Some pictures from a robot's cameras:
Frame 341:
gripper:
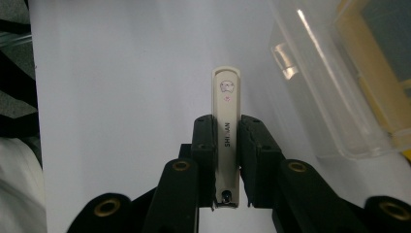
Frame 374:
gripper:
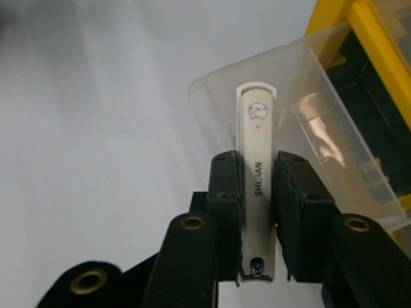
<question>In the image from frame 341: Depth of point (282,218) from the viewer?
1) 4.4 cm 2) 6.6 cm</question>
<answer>2</answer>
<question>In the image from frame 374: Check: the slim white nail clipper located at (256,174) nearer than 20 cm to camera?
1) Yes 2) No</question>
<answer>1</answer>
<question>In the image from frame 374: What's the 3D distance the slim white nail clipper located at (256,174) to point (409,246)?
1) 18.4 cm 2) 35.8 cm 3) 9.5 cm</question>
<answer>1</answer>
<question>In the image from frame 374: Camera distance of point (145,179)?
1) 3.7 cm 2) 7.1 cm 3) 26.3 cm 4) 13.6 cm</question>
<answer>3</answer>
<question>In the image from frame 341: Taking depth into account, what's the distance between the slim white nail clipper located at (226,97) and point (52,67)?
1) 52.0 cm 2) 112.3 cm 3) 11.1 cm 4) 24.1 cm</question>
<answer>4</answer>
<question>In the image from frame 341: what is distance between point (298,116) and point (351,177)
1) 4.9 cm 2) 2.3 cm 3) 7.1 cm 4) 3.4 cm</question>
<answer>3</answer>
